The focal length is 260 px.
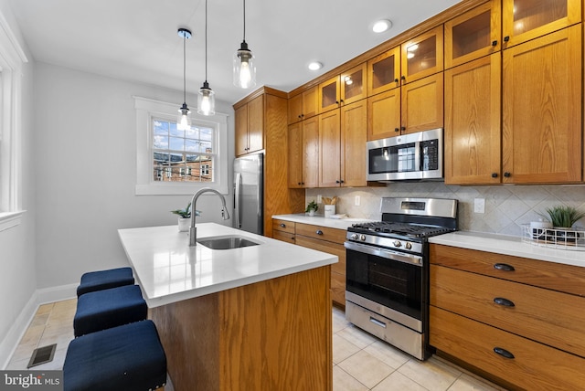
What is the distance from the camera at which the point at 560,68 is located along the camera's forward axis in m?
1.56

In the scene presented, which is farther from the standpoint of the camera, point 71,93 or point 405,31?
point 71,93

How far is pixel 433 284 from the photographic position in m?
1.89

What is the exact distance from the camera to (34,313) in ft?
8.73

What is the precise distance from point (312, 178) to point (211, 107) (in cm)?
172

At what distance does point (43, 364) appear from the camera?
1.89 m

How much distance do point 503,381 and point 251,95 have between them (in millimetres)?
3857

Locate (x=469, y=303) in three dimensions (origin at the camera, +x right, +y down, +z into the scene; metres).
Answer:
(1.15, 0.70, 1.71)

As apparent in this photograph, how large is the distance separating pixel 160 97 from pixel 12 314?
9.05 feet

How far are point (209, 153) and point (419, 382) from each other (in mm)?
3669

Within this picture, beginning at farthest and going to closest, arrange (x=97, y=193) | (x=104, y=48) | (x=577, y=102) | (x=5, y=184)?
(x=97, y=193) → (x=104, y=48) → (x=5, y=184) → (x=577, y=102)

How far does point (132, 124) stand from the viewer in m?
3.38

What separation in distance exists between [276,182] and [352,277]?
1.69 metres

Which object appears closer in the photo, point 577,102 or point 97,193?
point 577,102

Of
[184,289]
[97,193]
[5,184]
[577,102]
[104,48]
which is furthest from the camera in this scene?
[97,193]

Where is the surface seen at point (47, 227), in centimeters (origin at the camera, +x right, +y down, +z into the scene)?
(-273, 35, 292)

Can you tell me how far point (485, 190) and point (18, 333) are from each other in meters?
4.05

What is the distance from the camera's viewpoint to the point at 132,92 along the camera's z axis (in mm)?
3383

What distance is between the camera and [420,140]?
7.37ft

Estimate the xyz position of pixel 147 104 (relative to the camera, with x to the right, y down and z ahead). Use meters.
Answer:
(-1.90, -1.20, 3.46)

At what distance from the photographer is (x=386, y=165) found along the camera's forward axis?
2527 millimetres

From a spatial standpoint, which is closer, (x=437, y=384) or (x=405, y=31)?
(x=437, y=384)

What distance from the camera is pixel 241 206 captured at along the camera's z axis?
3.90 m
